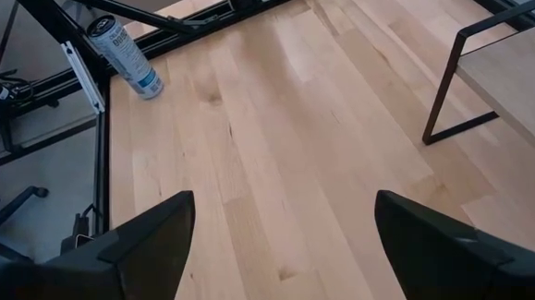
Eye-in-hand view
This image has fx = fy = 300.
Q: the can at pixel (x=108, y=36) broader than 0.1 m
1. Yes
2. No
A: 2
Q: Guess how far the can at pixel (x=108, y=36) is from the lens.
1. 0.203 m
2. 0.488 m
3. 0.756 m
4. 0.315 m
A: 2
